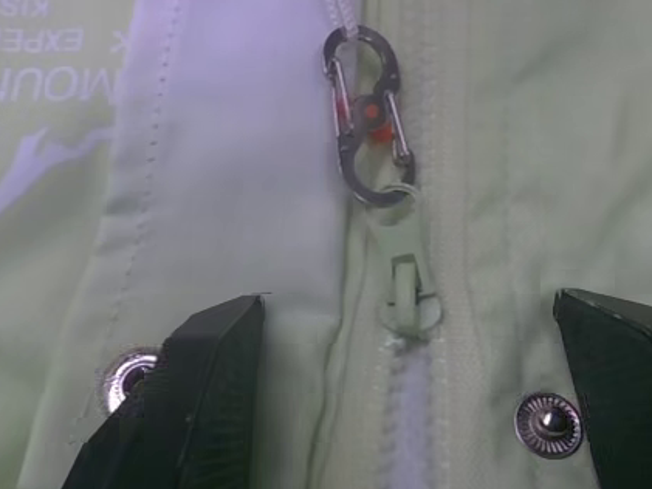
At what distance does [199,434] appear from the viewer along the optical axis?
0.067 m

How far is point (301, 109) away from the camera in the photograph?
0.115 m

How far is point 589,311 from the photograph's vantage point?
88 millimetres

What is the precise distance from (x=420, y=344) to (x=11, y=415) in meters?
0.066

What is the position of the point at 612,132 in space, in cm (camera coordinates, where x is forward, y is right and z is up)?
(10.8, 5.1, 2.0)

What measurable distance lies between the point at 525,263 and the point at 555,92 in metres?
0.035

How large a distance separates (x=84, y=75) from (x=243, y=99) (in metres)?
0.033

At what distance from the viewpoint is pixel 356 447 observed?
9.3 cm

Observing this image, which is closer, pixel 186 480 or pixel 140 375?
pixel 186 480

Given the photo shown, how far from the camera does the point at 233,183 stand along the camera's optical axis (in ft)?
0.365

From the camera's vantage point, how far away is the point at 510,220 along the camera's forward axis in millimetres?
105

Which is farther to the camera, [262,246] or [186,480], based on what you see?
[262,246]

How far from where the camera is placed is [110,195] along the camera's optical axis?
0.364ft

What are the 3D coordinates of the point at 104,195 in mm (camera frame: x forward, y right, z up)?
(111, -40, 9)

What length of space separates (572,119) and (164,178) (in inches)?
2.93

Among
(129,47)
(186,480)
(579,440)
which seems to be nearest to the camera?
(186,480)

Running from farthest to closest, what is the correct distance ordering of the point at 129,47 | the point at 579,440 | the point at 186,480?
the point at 129,47 > the point at 579,440 > the point at 186,480

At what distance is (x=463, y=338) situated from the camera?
98 millimetres

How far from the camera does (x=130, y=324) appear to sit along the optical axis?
0.101m

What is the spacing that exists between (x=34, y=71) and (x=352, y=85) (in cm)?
6.3

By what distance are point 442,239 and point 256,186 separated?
0.034 m

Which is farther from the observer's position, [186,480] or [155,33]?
[155,33]

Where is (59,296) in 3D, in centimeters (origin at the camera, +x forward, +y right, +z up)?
(10.5, -4.5, -0.9)
